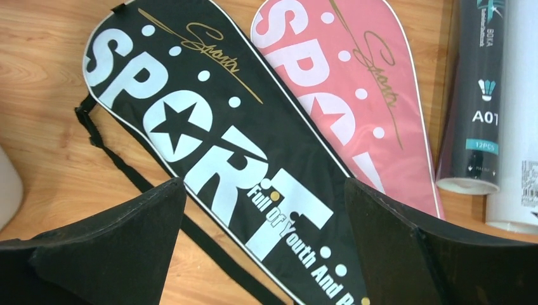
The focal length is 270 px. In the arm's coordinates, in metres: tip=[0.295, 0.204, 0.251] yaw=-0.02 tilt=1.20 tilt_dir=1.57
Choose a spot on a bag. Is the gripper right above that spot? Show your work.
Bag: pixel (184, 82)
Going straight down, the gripper lands at: (269, 215)
Gap right in the picture ≈ -0.122 m
Gap up in the picture ≈ 0.186 m
Picture right, in the arm's axes = (cos(yaw), sin(yaw)) = (cos(-0.02), sin(-0.02)) = (1.000, -0.020)
Picture up, in the arm's axes = (-sin(yaw), cos(yaw)) = (0.020, 1.000)
Move = gap right * picture right + gap up * picture up = -0.122 * (1.000, -0.020) + 0.186 * (0.020, 1.000) = (-0.118, 0.188) m
New position = tip + move = (0.295, 0.204) + (-0.118, 0.188) = (0.177, 0.392) m
Distance to move = sqrt((-0.118)^2 + 0.188^2) = 0.222 m
Lined up (within 0.02 m)? 0.222 >= 0.02, so no
